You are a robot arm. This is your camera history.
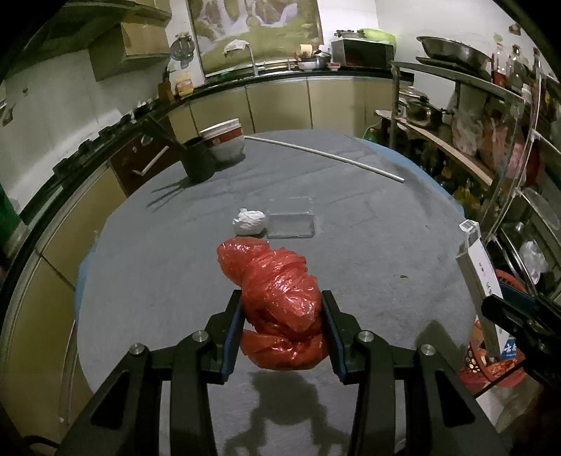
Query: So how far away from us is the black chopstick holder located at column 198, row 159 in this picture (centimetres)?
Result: 48.2 centimetres
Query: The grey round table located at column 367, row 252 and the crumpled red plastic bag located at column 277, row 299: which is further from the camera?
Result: The grey round table
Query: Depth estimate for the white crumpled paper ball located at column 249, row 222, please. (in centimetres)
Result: 32.6 centimetres
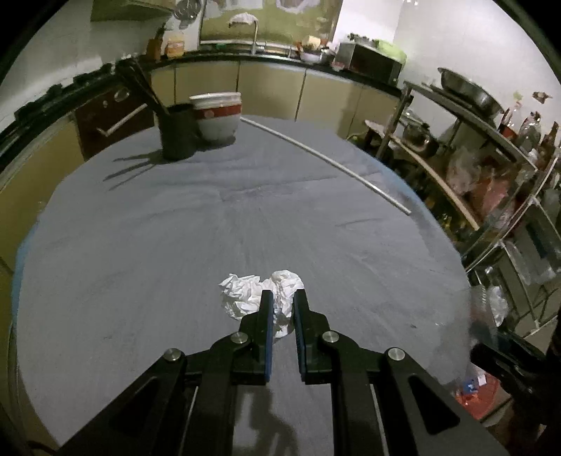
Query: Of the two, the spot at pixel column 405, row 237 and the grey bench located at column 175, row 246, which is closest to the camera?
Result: The grey bench located at column 175, row 246
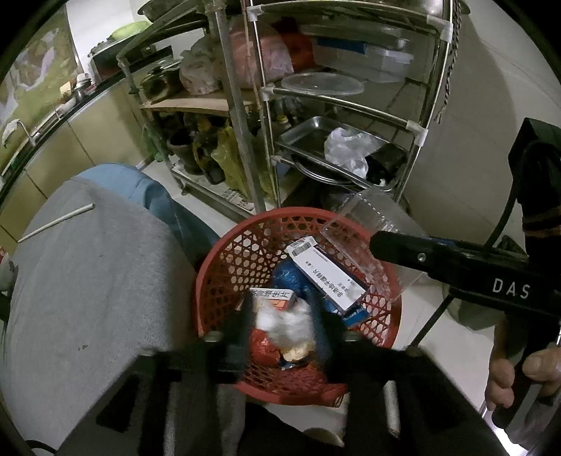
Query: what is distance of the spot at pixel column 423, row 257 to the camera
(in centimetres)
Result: 9.9 centimetres
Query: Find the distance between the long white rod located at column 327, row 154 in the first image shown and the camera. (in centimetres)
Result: 51.4 centimetres
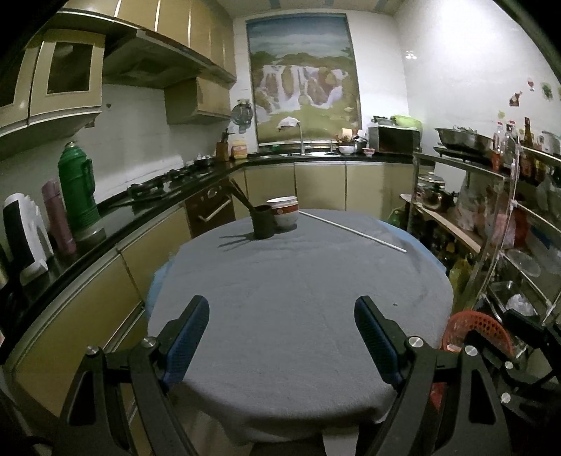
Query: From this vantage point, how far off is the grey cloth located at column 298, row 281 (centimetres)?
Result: 53.3 centimetres
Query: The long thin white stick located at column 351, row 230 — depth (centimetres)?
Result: 76.0 centimetres
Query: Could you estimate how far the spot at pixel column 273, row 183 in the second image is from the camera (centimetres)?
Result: 36.8 centimetres
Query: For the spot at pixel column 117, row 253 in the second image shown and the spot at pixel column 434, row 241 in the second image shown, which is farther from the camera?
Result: The spot at pixel column 434, row 241 in the second image shown
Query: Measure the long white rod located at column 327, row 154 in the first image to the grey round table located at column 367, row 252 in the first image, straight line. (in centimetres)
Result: 32.3 centimetres
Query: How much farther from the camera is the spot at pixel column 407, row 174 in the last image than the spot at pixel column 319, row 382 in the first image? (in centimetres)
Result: 137.9 centimetres
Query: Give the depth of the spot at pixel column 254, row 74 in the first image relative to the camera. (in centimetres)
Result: 141.9 centimetres
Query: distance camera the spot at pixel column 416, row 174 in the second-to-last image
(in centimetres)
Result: 68.1 centimetres
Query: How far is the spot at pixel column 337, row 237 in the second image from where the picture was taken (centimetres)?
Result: 31.1 centimetres
